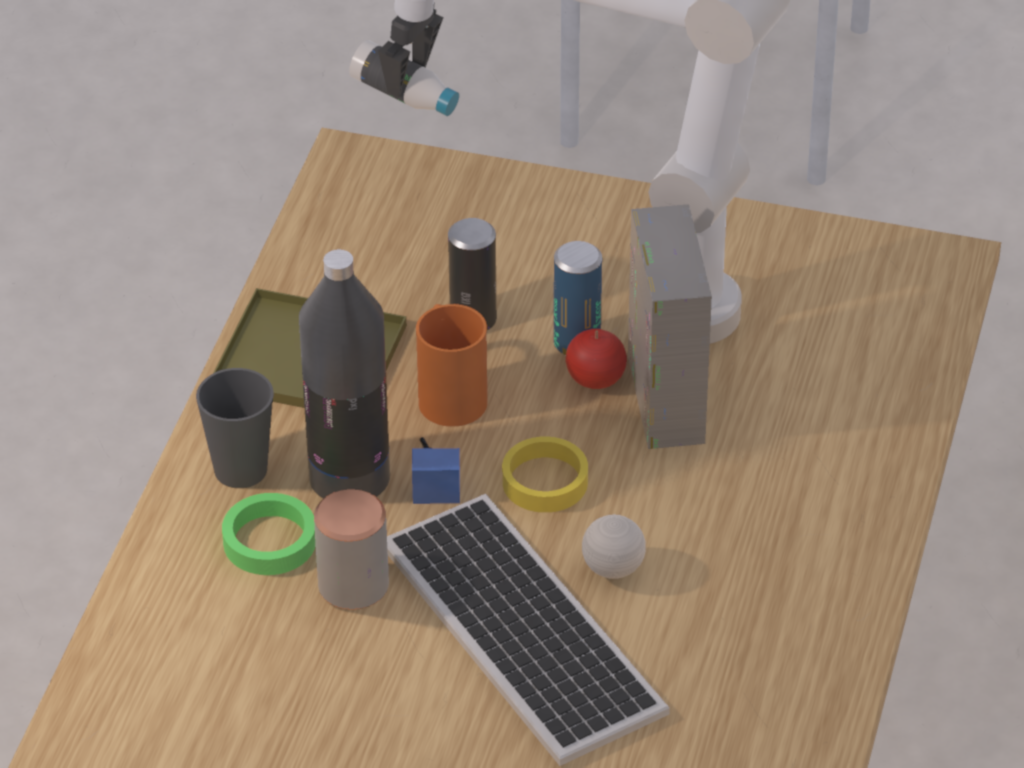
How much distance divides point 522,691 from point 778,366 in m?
0.57

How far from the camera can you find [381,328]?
3663mm

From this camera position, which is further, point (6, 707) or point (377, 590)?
point (6, 707)

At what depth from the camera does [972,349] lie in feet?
13.03

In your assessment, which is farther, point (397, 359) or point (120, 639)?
point (397, 359)

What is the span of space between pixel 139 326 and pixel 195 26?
70.4 cm

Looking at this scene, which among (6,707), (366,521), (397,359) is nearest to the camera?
(366,521)

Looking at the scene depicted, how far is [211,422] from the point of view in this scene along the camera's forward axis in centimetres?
374.4

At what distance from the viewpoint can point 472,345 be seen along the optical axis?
3.81 meters

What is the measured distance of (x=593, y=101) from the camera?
5.45 meters

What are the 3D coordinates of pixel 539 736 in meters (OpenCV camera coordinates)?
(0.027, 0.352, 3.545)

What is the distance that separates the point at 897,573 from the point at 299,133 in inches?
75.62

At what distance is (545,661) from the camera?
360.8cm

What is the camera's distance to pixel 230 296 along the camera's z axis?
512.8 cm

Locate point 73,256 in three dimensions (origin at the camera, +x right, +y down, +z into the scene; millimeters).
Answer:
(-642, -187, 5194)

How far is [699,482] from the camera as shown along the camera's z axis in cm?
381.9

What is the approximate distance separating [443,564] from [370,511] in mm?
119
